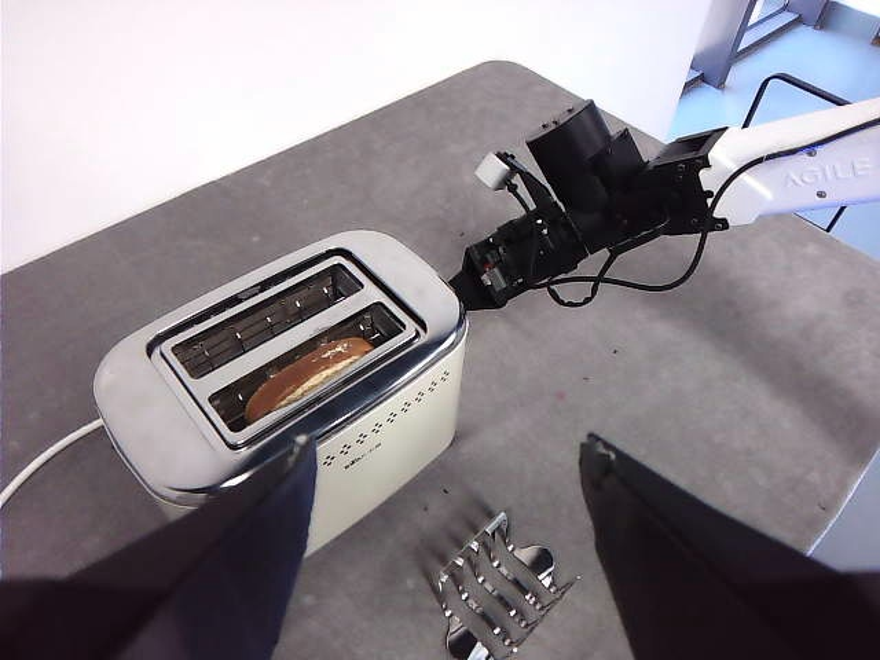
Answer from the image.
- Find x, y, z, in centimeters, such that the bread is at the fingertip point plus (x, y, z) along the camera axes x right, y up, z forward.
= (-9.0, 0.2, 29.1)
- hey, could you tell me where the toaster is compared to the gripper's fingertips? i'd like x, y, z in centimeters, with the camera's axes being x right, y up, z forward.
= (-18.2, -0.9, 28.2)
